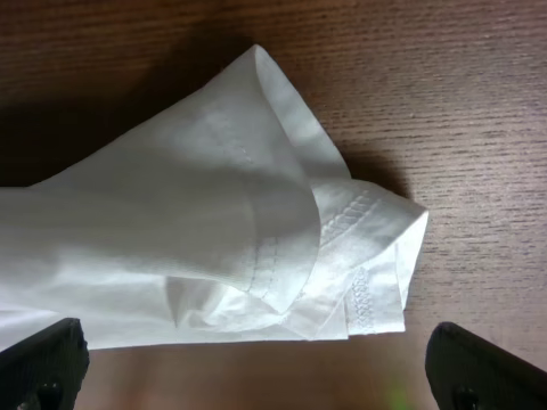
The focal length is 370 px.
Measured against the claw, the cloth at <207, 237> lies left.
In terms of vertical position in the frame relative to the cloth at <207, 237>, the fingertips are further down.
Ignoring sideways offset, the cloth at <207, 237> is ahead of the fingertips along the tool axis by 4 cm.
